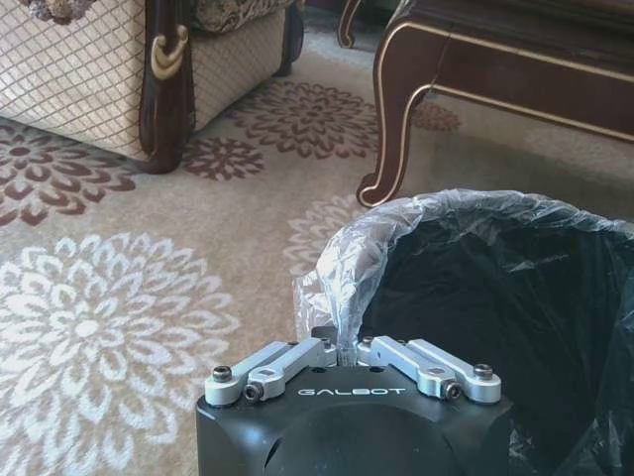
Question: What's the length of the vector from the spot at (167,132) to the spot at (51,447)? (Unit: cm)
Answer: Straight line: 62.1 cm.

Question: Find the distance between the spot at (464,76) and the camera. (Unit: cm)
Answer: The depth is 72.3 cm.

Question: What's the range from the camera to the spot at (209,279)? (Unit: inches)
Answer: It's roughly 28.0 in from the lens.

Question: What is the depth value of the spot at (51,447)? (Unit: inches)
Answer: Somewhere near 18.7 in.

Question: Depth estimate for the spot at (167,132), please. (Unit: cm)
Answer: Somewhere near 85.1 cm.

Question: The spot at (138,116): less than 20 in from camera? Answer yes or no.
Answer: No

